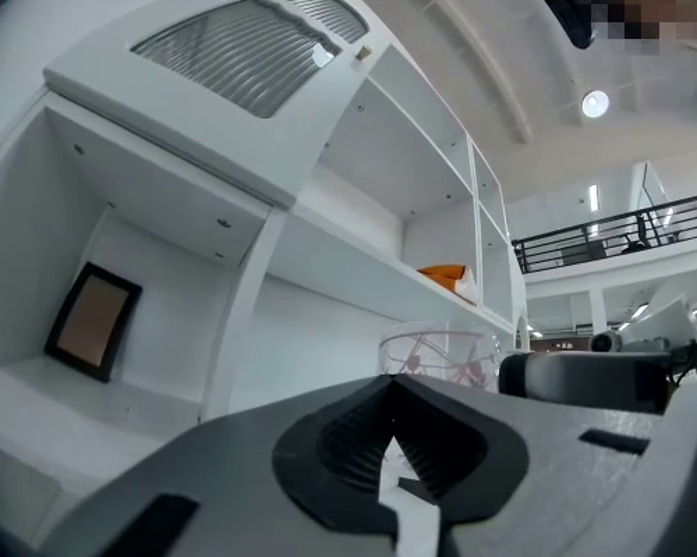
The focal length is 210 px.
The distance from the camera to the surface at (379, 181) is 52.2 cm.
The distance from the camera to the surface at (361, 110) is 34.9 cm.
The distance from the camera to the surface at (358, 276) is 30.8 cm.
